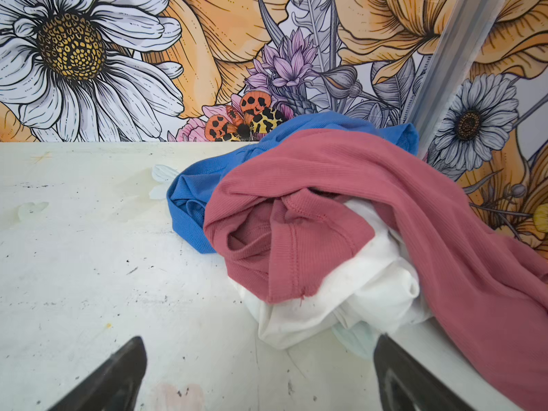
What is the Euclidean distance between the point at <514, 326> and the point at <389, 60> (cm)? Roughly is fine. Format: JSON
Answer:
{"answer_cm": 37}
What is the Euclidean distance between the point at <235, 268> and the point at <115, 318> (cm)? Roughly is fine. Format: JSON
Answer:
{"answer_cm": 11}
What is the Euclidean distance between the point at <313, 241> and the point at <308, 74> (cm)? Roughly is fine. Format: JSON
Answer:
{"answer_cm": 33}
